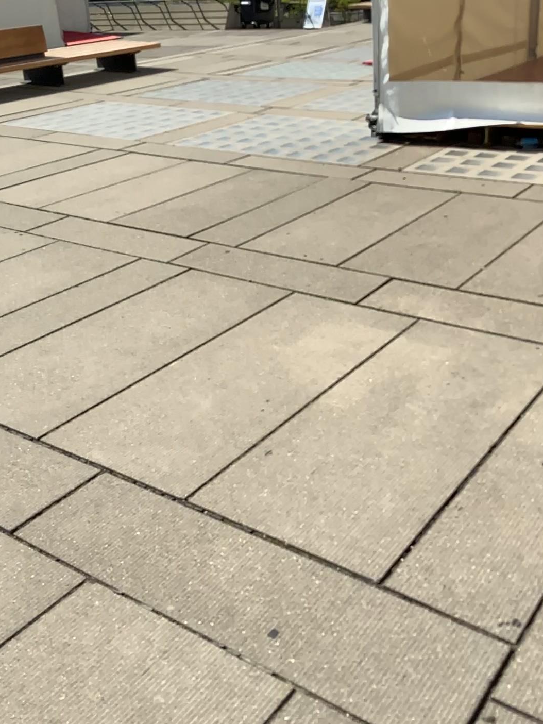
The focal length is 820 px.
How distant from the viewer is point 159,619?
7.44 ft

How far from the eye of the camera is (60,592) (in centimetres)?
239

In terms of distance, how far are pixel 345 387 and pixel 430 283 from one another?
4.02 feet

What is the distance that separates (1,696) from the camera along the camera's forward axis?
6.77 feet

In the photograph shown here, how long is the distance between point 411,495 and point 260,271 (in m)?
2.24

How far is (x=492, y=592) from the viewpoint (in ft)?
7.39

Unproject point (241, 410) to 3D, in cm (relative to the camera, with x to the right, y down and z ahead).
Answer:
(-12, 19, 326)

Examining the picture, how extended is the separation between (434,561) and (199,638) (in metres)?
0.70

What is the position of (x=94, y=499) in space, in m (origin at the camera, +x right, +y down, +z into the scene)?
(-0.59, 0.46, 2.80)

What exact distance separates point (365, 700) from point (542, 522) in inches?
33.9

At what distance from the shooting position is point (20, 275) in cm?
474

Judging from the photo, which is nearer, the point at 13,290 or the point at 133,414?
the point at 133,414

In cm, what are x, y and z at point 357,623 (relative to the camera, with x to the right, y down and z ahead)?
(23, 69, 220)

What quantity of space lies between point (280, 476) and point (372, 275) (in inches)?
75.2

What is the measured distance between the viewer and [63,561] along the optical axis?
2513 mm

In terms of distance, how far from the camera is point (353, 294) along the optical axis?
13.9ft

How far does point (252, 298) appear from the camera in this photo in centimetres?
427

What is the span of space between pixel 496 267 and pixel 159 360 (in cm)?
199

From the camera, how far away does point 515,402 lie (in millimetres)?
3158
